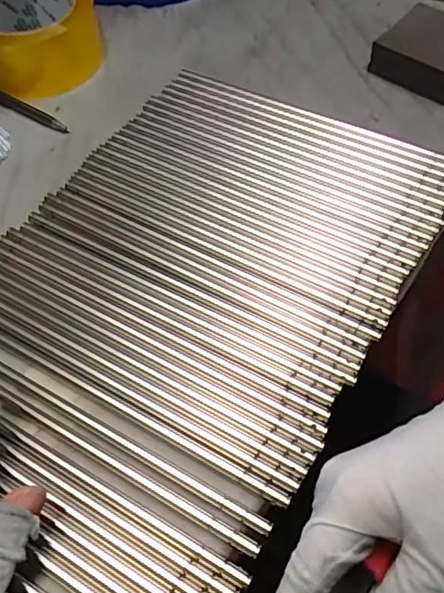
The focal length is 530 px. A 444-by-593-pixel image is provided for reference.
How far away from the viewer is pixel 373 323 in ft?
1.01

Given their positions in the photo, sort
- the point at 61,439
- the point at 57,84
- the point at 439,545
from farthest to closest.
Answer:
the point at 57,84 > the point at 61,439 > the point at 439,545

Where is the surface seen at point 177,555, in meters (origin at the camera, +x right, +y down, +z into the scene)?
(-0.021, 0.118, 0.236)

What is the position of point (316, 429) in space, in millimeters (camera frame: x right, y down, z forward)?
(48, 68, 270)

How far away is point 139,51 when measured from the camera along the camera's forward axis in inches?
18.12

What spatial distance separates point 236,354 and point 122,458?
83 mm

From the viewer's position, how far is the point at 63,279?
322 millimetres

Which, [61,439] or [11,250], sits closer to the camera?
[61,439]

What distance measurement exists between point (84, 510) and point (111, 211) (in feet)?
0.63

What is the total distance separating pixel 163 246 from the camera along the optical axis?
337mm

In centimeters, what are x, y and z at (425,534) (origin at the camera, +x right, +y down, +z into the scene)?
(7.7, 9.1, 20.4)

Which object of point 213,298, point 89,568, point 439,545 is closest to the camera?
point 439,545

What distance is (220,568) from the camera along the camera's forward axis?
23.3cm

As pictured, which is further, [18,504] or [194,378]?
[194,378]

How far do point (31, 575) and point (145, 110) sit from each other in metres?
0.32

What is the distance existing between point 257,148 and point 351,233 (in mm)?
97

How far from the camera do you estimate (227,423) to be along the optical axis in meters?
0.27

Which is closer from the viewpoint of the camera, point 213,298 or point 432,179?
point 213,298

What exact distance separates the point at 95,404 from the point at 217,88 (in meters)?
0.27

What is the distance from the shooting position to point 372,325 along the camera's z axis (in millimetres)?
306

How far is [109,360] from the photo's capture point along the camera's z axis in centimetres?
29.1

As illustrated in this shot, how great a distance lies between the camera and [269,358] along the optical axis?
11.49 inches

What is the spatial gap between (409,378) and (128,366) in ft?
1.71
